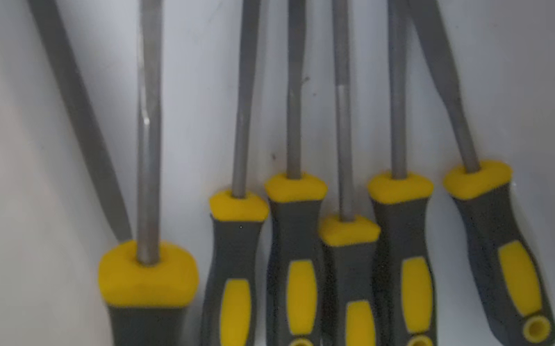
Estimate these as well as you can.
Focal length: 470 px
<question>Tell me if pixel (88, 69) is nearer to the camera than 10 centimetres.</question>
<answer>no</answer>
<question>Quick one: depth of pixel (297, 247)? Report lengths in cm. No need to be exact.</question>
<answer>Pixel (297, 247) sits about 15 centimetres away.</answer>
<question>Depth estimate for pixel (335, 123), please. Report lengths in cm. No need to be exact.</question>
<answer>It's roughly 15 centimetres from the lens.</answer>
